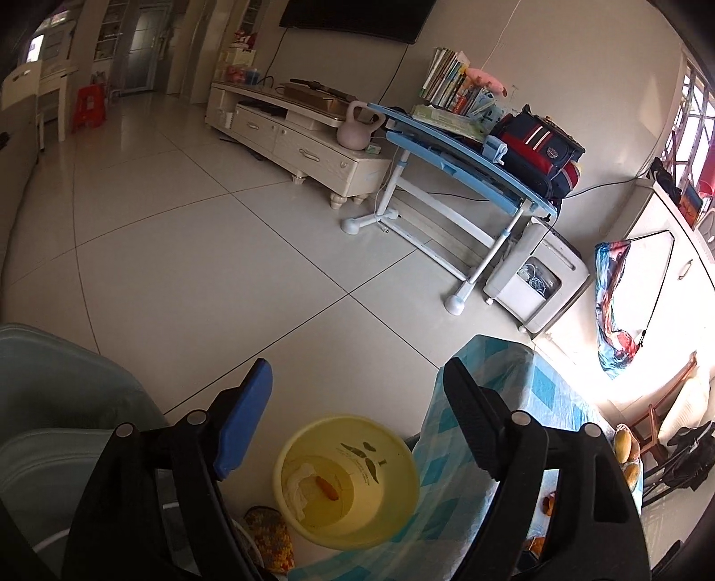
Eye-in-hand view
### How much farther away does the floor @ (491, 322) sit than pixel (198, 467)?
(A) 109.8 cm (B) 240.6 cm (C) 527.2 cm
A

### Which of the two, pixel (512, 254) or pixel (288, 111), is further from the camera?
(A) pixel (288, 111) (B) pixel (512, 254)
A

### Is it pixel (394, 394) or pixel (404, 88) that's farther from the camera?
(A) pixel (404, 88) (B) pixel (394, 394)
A

